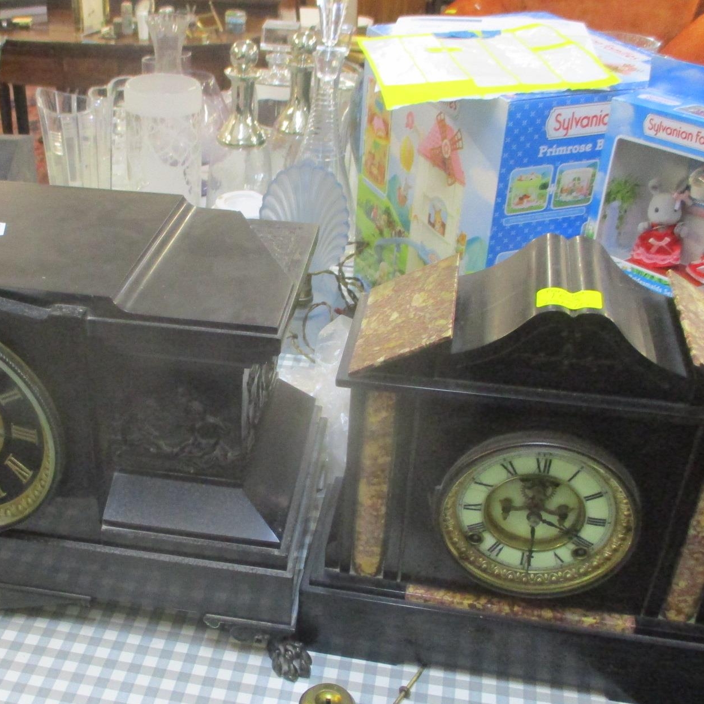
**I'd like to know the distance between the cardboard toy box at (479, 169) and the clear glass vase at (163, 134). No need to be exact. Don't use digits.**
forty centimetres

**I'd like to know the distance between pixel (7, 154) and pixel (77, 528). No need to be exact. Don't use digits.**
forty-nine centimetres

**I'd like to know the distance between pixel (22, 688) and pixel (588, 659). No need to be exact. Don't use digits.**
forty-seven centimetres

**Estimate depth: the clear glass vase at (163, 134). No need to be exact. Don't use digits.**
one hundred fifty-one centimetres

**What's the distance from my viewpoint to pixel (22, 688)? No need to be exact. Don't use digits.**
one hundred eleven centimetres

